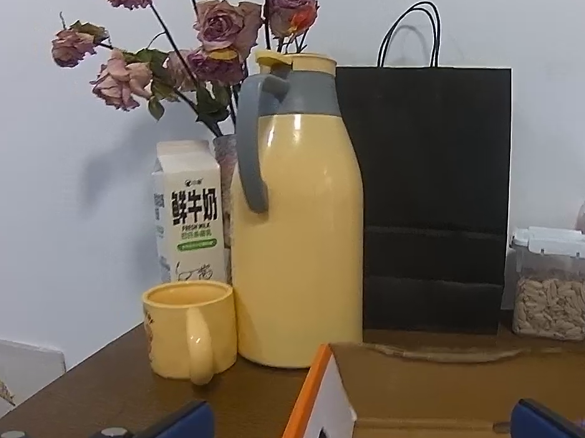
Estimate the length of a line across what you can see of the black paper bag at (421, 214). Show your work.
Real size ≈ 32.9 cm
Edges: (419, 330), (424, 66)
Size in the image = sqrt((424 - 419)^2 + (330 - 66)^2) = 264 px
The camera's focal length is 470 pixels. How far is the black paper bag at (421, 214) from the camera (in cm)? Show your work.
Depth = focal length * real size / size in the image = 470 * 32.9 / 264 = 58.6 cm
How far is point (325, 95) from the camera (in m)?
0.44
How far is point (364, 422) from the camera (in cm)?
35.7
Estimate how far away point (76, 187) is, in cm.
73.3
